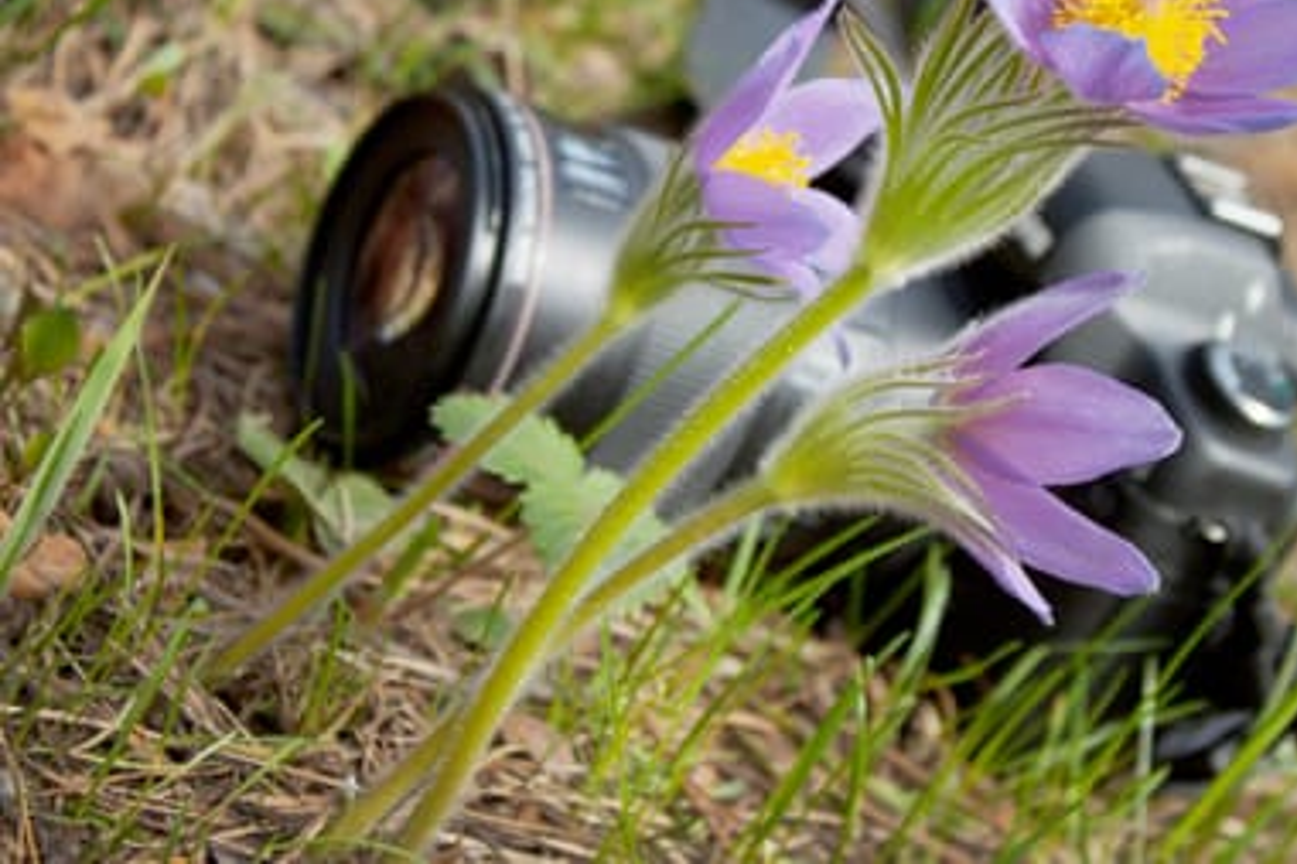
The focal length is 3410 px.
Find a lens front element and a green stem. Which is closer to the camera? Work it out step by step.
Lens front element: at (407, 251), depth ≈ 71.2 cm
Green stem: at (609, 541), depth ≈ 54.2 cm
Depths: 54.2 < 71.2
Closer to the camera: green stem
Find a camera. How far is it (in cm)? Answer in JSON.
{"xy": [558, 213], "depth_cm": 67.3}
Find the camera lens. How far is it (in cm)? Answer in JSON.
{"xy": [455, 257], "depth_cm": 67.2}
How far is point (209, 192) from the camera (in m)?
0.778
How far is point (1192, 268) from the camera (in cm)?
71.2
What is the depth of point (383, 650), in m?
0.650
